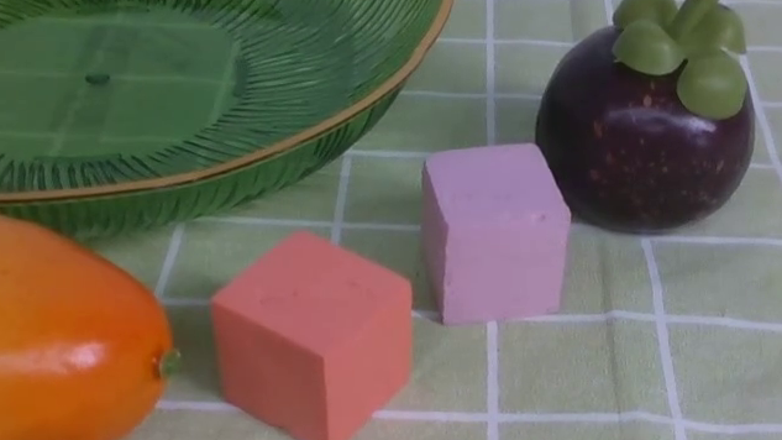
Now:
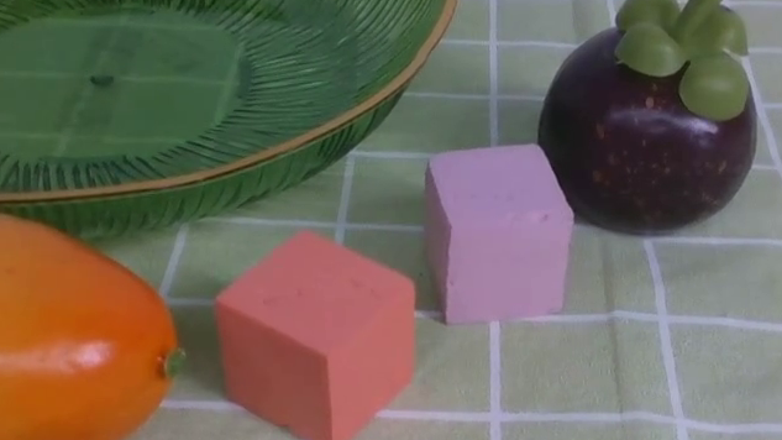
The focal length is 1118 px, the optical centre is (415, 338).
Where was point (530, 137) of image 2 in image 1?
[527, 136]
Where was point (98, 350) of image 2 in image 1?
[92, 351]
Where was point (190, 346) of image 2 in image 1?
[186, 347]
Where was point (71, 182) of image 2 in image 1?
[66, 181]
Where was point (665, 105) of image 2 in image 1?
[662, 104]
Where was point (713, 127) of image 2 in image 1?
[711, 126]
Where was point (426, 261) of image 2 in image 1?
[423, 261]
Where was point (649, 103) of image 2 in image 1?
[646, 101]
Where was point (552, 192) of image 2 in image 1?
[550, 191]
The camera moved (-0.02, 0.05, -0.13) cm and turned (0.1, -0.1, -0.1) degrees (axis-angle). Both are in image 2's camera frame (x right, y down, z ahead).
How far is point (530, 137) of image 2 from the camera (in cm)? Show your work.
Same point in image 1: (527, 136)
Lens distortion: small
Without the rotation = (527, 136) rotated by (-0.1, 0.1, 0.1) degrees = (529, 138)
Parallax in x = 529 - 530 = -1 px, too small to triangulate
Depth ~ 38.3 cm
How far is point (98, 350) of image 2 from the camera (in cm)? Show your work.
Same point in image 1: (92, 351)
Lens distortion: small
Without the rotation = (92, 351) rotated by (-0.1, 0.1, 0.1) degrees = (94, 352)
Parallax in x = 94 - 98 = -4 px, too small to triangulate
Depth ~ 24.1 cm
